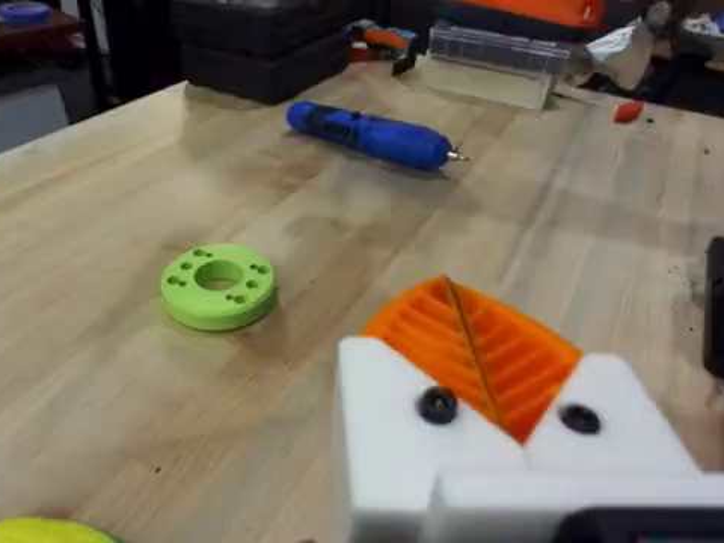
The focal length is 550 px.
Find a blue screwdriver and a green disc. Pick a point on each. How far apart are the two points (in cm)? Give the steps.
Blue screwdriver: at (373, 134), depth ~ 62.6 cm
Green disc: at (219, 284), depth ~ 44.9 cm
Gap in the image plane ~ 22.2 cm
Depth gap = 62.6 - 44.9 = 17.7 cm
Straight-line distance = sqrt(gap in the image plane**2 + depth gap**2) = sqrt(22.2**2 + 17.7**2) = 28.4 cm
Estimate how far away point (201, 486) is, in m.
0.311
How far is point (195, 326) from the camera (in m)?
0.406
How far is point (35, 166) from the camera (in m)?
0.599
